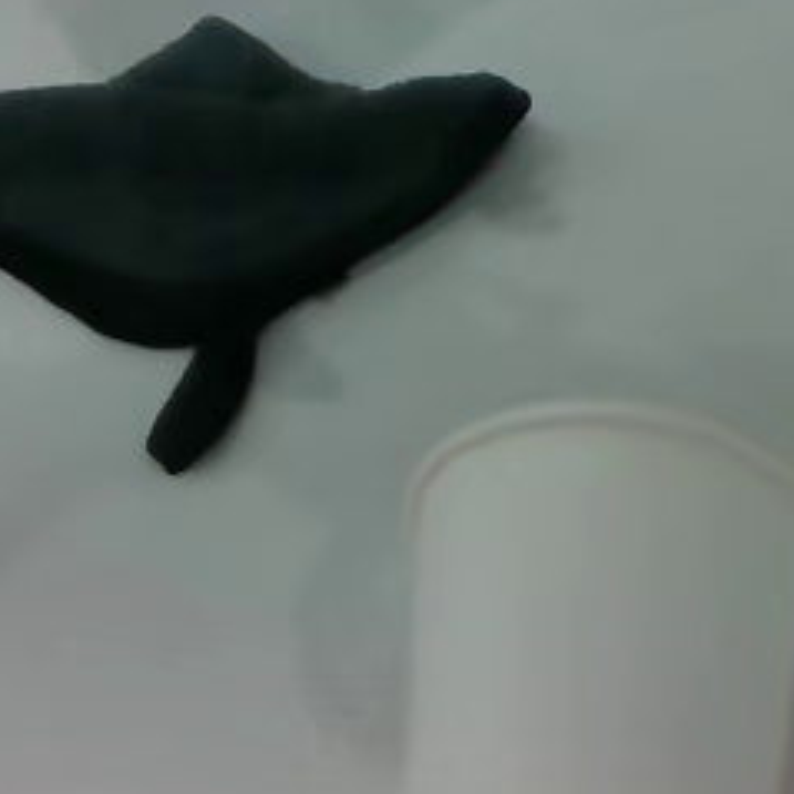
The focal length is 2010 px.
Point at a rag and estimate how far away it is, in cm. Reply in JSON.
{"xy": [207, 194], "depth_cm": 49.3}
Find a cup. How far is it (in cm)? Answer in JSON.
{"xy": [599, 729], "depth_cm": 30.3}
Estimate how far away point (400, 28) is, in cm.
54.6
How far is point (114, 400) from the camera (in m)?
0.461
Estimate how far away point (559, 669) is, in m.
0.308
